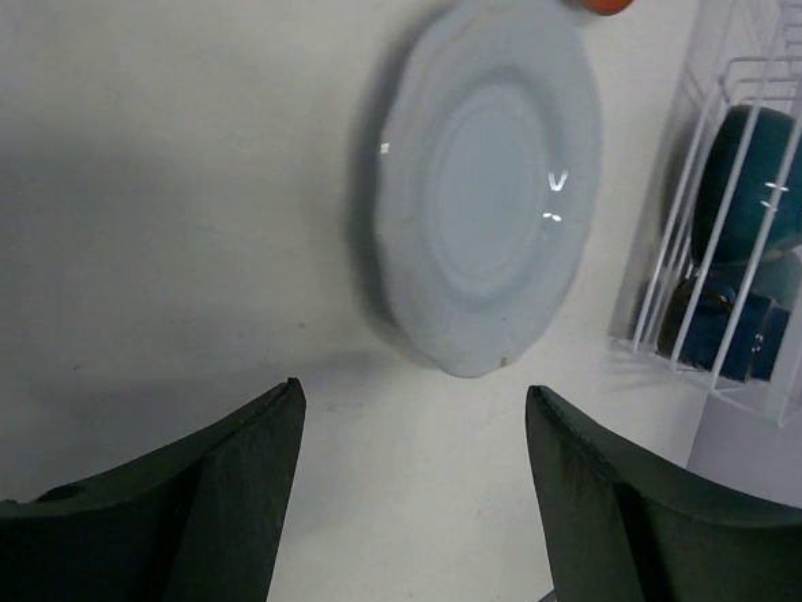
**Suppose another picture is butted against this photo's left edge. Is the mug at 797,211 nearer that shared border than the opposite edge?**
no

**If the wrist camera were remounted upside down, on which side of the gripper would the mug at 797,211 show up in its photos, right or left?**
left

